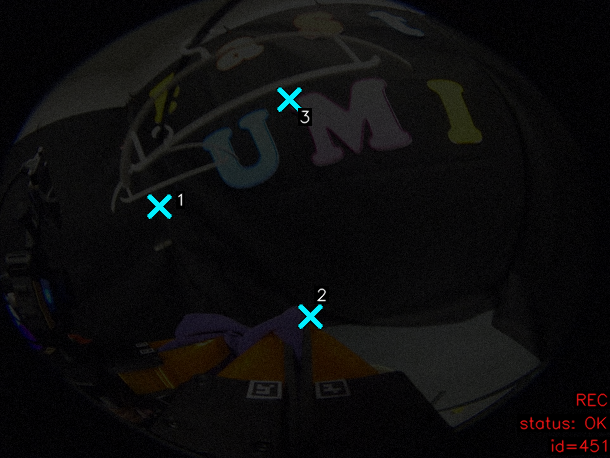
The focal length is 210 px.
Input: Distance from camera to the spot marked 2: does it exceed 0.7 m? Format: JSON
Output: {"estimate": true}
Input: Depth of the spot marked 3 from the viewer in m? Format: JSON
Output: {"estimate_m": 0.558}
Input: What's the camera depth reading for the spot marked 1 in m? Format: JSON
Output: {"estimate_m": 0.891}
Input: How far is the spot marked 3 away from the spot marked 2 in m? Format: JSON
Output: {"estimate_m": 1.146}
